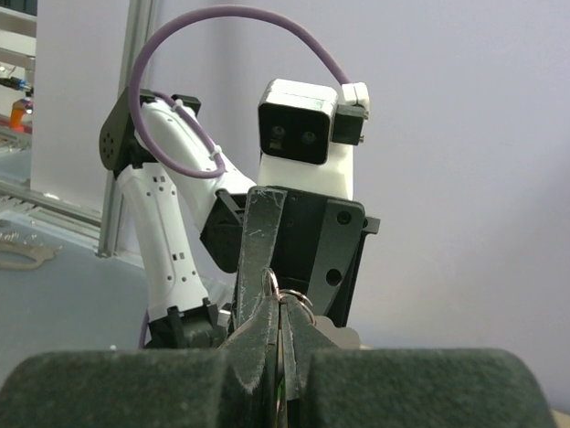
From the camera, how far is point x=74, y=208 (cm)?
=> ~90.1 cm
Which of point x=94, y=48 and point x=162, y=115 is the camera farther from?
=> point x=94, y=48
From this vantage point, how far off is point x=380, y=289 (cm)?
=> ~75.9 cm
How far is point x=330, y=298 from me, looking through this camera (cm)?
=> ~20.6 cm
Please report the distance between the lens and point x=272, y=48. (Unit: cm)
=> ~65.9 cm
